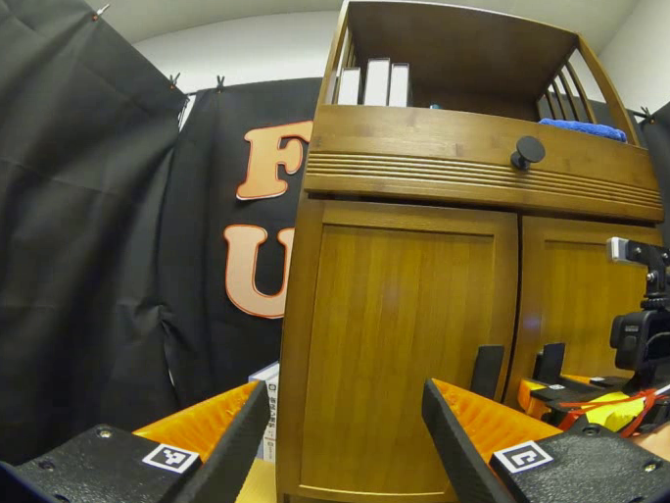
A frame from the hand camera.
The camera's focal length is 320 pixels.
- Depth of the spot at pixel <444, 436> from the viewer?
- Looks like 106 mm.
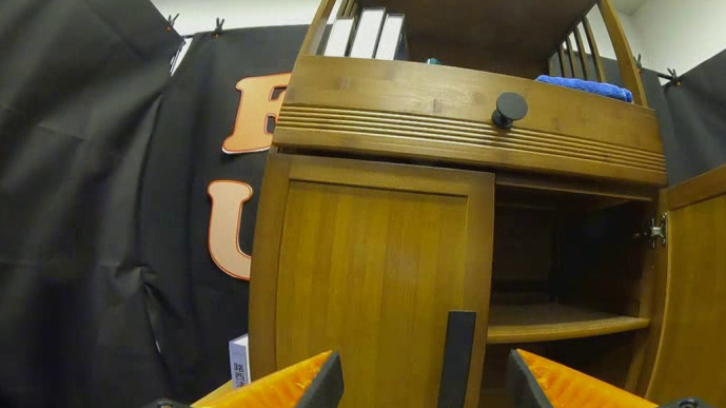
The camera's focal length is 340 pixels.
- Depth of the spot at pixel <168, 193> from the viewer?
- Looks like 923 mm.
